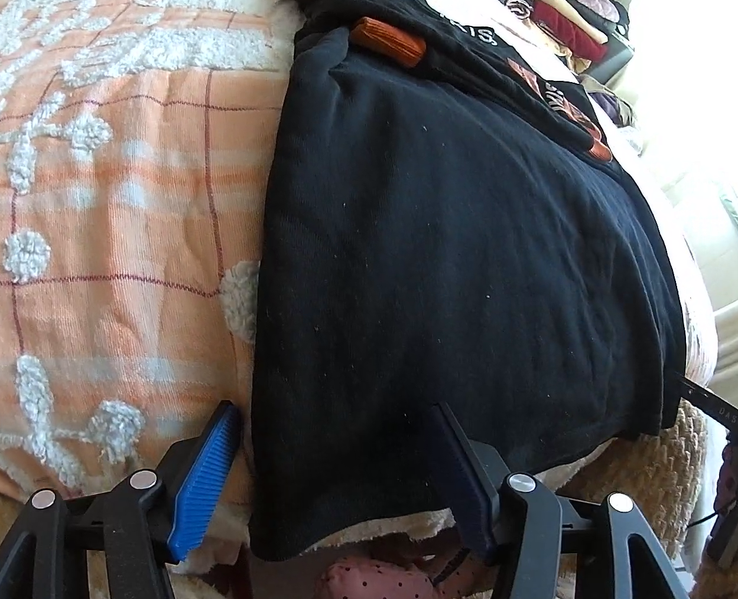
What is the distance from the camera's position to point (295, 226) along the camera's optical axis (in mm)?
108

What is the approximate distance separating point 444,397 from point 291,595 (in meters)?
0.343

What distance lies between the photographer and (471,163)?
0.528 feet

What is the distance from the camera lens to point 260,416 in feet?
0.324

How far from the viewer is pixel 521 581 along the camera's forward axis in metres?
0.045

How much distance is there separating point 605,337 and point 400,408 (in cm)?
15.7

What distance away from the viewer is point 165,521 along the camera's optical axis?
0.188 ft

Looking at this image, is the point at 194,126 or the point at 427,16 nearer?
the point at 194,126

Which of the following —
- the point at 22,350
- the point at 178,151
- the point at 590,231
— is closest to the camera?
the point at 22,350

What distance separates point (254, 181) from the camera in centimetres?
11.8

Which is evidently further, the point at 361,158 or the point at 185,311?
the point at 361,158

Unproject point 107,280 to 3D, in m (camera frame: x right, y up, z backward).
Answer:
(-0.077, 0.007, -0.089)

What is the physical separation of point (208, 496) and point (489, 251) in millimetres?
138

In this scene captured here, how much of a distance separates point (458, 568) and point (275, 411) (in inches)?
13.52

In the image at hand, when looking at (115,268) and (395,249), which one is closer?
(115,268)

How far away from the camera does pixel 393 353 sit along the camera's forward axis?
0.118 metres

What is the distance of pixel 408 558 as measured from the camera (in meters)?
0.281

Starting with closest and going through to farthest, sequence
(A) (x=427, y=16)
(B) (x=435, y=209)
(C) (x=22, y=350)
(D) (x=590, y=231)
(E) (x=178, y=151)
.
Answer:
1. (C) (x=22, y=350)
2. (E) (x=178, y=151)
3. (B) (x=435, y=209)
4. (D) (x=590, y=231)
5. (A) (x=427, y=16)

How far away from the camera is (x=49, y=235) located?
0.269ft

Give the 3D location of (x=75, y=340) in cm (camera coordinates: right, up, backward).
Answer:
(-8.6, -1.1, -8.1)

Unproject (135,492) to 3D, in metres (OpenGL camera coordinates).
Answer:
(-0.050, -0.042, -0.059)

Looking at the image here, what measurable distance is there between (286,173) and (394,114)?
2.60 inches

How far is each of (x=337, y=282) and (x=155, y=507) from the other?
0.081m
